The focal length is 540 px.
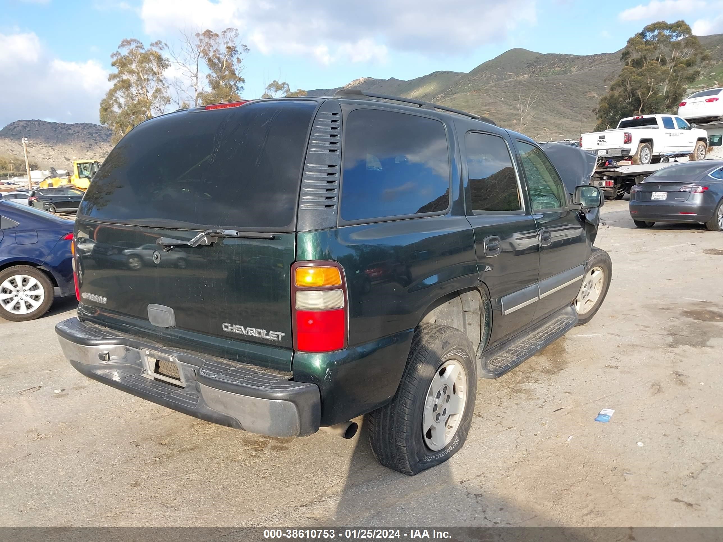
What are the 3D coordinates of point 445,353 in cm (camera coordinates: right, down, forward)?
(47, 45, 299)

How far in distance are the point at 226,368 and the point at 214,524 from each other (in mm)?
778

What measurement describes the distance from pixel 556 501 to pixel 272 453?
1641 millimetres

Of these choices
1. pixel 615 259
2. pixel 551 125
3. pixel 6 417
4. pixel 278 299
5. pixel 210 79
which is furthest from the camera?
pixel 551 125

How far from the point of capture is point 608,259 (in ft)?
19.2

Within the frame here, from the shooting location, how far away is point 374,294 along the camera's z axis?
2531 mm

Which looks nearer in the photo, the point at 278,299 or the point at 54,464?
the point at 278,299

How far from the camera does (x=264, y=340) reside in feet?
8.25

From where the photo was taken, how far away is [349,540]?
2.53m

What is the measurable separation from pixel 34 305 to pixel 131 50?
38.1 metres

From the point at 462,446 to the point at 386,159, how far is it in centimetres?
183

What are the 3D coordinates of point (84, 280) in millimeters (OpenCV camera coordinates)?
(-1703, 56, 3316)

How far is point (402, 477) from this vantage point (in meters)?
3.03

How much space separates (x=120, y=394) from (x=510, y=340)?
119 inches

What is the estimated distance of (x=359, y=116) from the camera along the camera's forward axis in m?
2.77

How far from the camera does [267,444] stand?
3.43 metres

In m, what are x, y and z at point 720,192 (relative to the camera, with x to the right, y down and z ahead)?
(7.61, -1.67, 11.41)

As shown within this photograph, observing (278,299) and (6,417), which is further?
(6,417)

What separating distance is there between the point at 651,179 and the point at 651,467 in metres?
10.5

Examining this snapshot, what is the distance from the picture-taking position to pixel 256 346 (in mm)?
2551

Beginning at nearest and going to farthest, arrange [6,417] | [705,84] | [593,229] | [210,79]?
[6,417]
[593,229]
[210,79]
[705,84]

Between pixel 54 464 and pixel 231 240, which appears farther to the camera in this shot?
pixel 54 464

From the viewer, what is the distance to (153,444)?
341 centimetres
